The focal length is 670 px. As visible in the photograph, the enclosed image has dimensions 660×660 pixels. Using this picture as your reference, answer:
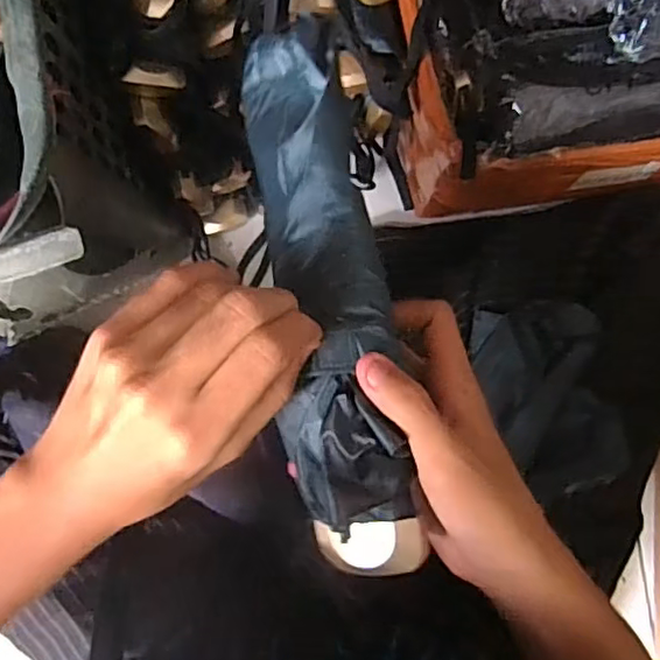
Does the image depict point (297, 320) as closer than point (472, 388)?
Yes

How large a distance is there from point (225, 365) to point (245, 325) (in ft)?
0.052

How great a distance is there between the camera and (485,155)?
1.432 ft

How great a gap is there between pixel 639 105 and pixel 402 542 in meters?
0.307

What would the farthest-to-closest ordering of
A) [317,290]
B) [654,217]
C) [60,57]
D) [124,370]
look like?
1. [654,217]
2. [60,57]
3. [317,290]
4. [124,370]

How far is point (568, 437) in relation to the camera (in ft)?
1.514

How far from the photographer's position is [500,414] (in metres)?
0.466

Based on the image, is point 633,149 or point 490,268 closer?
point 633,149

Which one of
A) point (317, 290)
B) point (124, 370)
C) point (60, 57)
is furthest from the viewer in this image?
point (60, 57)

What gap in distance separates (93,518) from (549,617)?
200 mm

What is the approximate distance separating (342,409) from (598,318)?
26.0 centimetres

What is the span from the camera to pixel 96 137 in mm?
407

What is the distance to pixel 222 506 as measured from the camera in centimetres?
49.6

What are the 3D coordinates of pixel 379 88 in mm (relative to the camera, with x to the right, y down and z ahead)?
(35, -172, 478)

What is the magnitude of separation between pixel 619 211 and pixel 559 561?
12.07 inches

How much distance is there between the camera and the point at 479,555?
11.32 inches

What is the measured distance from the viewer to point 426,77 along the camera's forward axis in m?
0.453

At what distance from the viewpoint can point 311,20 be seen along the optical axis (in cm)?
30.8

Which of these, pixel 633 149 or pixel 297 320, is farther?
pixel 633 149

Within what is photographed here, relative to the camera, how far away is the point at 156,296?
0.265 metres

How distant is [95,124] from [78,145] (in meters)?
0.041

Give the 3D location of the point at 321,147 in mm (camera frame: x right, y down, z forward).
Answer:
(-4, -80, 293)

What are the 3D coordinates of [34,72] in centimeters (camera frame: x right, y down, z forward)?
(-13.4, -11.7, 30.5)
